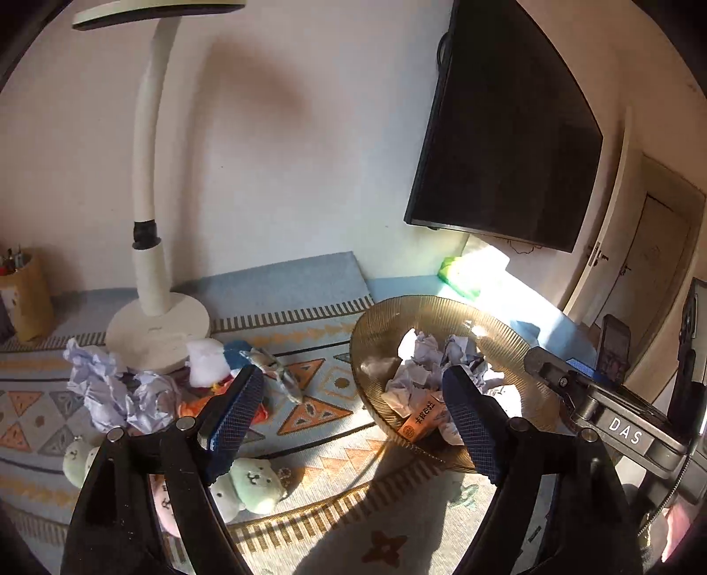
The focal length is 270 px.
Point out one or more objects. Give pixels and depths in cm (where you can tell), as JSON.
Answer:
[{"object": "yellow pen cup", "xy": [26, 300]}, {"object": "white plush", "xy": [205, 362], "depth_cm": 24.8}, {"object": "small orange carton", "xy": [420, 422], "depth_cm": 23.3}, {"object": "white desk lamp", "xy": [154, 327], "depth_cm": 28.4}, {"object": "ribbed amber glass bowl", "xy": [375, 340]}]

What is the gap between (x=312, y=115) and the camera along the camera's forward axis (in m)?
0.33

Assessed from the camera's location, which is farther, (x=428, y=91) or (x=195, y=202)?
(x=428, y=91)

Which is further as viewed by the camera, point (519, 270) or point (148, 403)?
point (519, 270)

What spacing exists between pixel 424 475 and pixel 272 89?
1.631ft

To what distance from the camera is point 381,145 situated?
402 mm

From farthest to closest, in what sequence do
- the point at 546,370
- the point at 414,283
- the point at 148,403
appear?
the point at 414,283 > the point at 148,403 > the point at 546,370

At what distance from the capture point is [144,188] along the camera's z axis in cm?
22.4

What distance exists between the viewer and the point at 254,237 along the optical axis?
0.40m

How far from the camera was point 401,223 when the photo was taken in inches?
20.24

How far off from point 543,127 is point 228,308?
71.8 cm

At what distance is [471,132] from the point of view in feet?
1.12

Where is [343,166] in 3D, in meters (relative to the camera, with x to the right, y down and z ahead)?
(-0.012, -0.204, 0.397)

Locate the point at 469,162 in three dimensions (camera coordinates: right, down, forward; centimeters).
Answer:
(19.2, -21.4, 37.3)

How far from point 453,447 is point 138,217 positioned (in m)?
0.45

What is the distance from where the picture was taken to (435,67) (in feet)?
1.12

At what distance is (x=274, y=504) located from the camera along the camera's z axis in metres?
0.16

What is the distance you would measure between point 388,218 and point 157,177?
0.40 m
